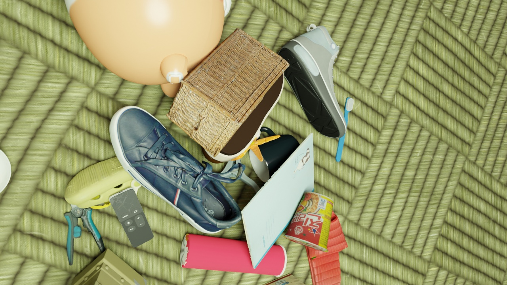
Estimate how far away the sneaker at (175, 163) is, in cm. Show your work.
Edges: (110, 136), (239, 207)
Actual size across the view ≈ 25.9 cm
Size in the image = sqrt((239 - 110)^2 + (207 - 136)^2) = 147 px
Focal length ≈ 360 px
Depth = focal length * actual size / size in the image = 360 * 25.9 / 147 = 63.4 cm
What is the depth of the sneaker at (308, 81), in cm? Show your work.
Edges: (291, 39), (343, 135)
Actual size across the view ≈ 26.0 cm
Size in the image = sqrt((343 - 291)^2 + (135 - 39)^2) = 109 px
Depth = focal length * actual size / size in the image = 360 * 26.0 / 109 = 85.9 cm
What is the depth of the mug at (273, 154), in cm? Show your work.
Edges: (292, 136), (257, 176)
Actual size across the view ≈ 12.0 cm
Size in the image = sqrt((292 - 257)^2 + (176 - 136)^2) = 53 px
Depth = focal length * actual size / size in the image = 360 * 12.0 / 53 = 81.5 cm
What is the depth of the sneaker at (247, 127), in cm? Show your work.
Edges: (205, 157), (283, 84)
Actual size across the view ≈ 22.9 cm
Size in the image = sqrt((283 - 205)^2 + (157 - 84)^2) = 107 px
Depth = focal length * actual size / size in the image = 360 * 22.9 / 107 = 77.0 cm
